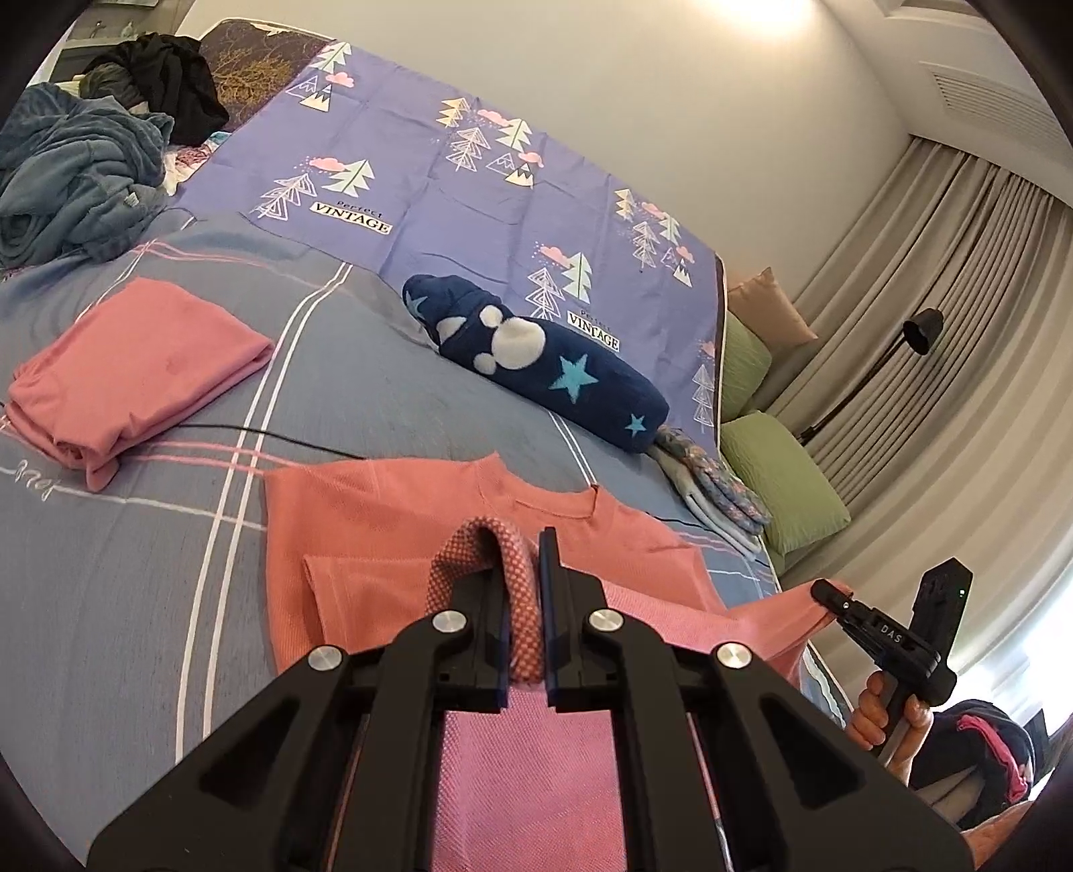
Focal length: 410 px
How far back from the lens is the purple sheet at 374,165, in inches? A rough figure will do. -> approx. 29 in
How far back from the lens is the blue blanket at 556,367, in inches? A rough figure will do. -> approx. 19 in
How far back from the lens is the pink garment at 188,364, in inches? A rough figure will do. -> approx. 9 in
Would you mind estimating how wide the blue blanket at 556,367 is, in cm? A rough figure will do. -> approx. 10 cm
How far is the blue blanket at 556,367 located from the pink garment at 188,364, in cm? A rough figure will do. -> approx. 38 cm
